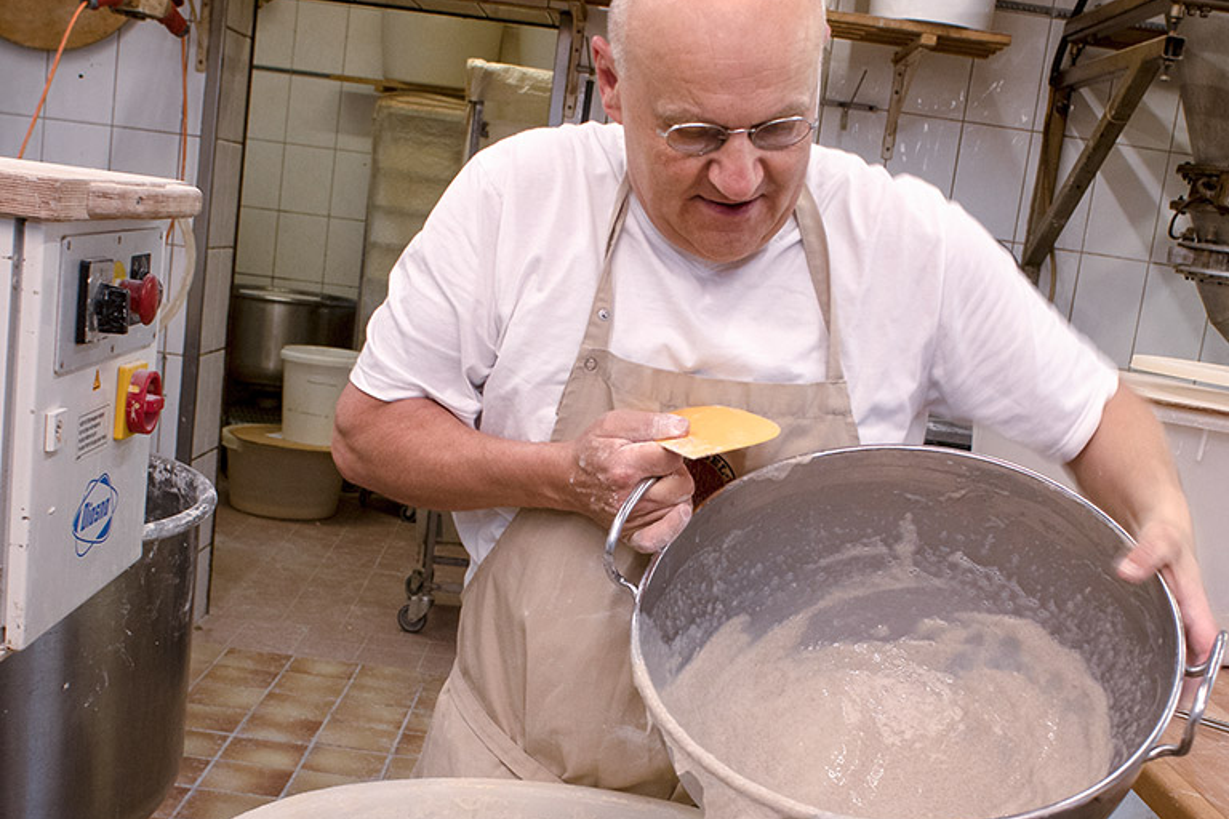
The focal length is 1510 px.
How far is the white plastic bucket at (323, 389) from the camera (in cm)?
539.5
